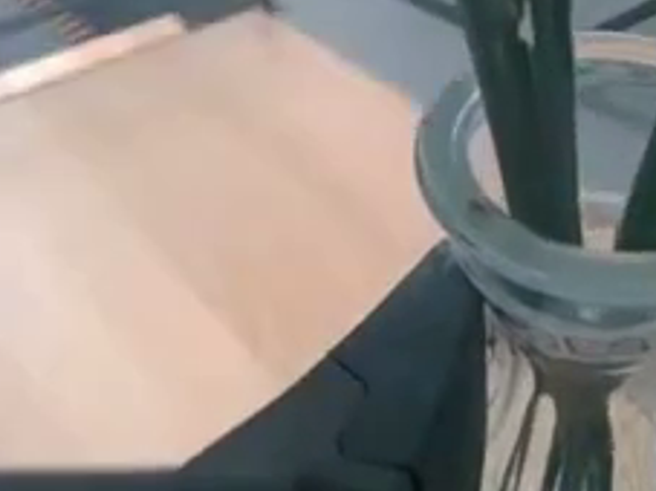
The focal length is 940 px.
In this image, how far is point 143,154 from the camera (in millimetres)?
368

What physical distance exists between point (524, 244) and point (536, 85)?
15 mm

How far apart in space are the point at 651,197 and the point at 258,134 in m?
0.292

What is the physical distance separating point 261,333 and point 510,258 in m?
0.208

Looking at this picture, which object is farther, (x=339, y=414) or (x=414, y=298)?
(x=414, y=298)

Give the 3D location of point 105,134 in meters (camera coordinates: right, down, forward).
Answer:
(-0.084, -0.044, 0.382)

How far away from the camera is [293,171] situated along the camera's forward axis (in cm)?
34.8

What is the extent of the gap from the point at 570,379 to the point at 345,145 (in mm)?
266

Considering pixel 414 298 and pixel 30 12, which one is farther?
pixel 30 12

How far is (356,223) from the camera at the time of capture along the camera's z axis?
32.1 centimetres

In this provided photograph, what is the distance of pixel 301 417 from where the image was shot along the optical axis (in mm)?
68

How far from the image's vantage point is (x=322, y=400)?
7.0 cm

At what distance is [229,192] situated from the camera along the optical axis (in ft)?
1.128

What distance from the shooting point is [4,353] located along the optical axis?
11.73 inches

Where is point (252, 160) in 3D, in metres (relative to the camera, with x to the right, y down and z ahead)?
(-0.026, -0.032, 0.356)

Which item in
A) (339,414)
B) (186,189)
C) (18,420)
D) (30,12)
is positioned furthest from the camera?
(30,12)

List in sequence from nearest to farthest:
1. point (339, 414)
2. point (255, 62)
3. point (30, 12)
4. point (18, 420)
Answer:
point (339, 414), point (18, 420), point (255, 62), point (30, 12)

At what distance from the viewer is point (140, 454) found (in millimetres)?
262

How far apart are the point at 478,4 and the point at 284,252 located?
239 millimetres

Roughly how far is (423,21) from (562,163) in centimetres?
250.8

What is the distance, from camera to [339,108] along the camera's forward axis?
377mm

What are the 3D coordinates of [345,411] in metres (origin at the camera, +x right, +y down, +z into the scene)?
(0.002, 0.011, 0.068)
